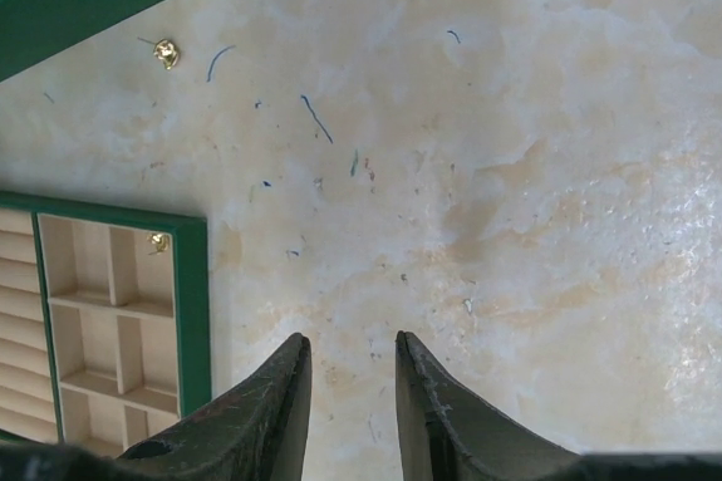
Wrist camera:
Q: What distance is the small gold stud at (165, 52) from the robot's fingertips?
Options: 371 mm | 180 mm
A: 180 mm
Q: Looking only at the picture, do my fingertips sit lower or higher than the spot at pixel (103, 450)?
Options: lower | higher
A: higher
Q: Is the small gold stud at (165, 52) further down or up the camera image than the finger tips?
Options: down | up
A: up
